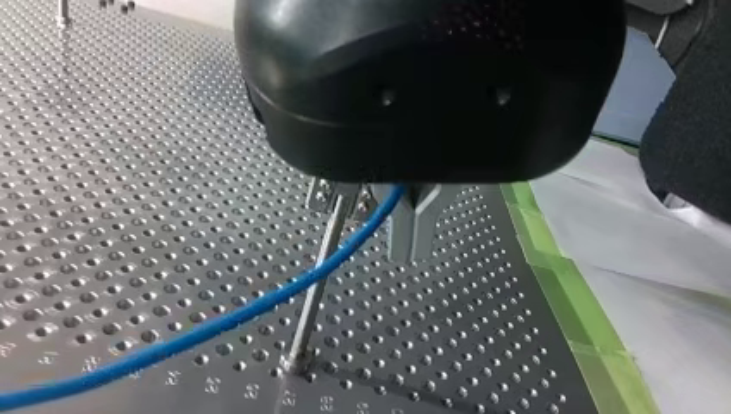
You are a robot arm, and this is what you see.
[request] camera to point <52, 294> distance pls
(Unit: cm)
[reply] 29.5 cm.
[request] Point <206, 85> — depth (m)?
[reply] 0.604 m.
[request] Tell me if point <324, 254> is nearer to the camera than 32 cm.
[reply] Yes.
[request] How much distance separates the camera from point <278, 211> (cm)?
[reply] 42.4 cm.
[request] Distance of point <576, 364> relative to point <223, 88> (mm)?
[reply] 471 mm.
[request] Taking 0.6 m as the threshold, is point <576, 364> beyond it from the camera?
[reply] No.
